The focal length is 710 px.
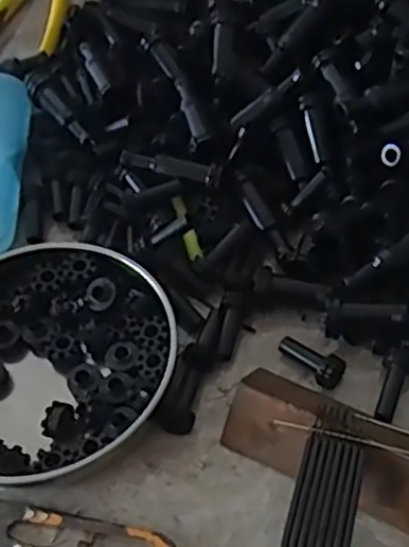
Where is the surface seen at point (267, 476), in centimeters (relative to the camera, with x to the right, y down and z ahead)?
(3.2, 10.4, 35.7)

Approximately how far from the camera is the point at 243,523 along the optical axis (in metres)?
0.343

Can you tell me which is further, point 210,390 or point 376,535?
point 210,390

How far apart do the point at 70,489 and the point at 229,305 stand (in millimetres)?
129

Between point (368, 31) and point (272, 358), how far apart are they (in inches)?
9.21

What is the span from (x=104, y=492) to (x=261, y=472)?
0.080 m

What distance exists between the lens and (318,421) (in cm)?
34.1

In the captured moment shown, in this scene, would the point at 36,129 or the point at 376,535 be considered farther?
the point at 36,129

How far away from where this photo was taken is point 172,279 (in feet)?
1.370

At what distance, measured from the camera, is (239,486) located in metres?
0.355

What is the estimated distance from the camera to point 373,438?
0.334 metres

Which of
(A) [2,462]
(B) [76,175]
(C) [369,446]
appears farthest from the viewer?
(B) [76,175]

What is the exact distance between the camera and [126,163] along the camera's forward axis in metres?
0.461

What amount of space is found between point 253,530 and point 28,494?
0.382ft

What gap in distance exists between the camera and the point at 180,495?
35.5 centimetres

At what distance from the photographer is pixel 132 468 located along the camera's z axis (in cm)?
36.6

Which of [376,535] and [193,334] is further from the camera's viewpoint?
[193,334]

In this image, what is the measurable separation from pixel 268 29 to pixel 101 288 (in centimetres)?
24.0

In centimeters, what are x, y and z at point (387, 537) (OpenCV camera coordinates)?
(8.8, 12.9, 33.1)

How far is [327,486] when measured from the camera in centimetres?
32.3

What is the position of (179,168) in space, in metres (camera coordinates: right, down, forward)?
(-0.015, -0.066, 0.453)

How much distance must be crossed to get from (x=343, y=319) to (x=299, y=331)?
1.46 inches

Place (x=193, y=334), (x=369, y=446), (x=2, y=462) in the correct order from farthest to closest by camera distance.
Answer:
(x=193, y=334) > (x=2, y=462) > (x=369, y=446)
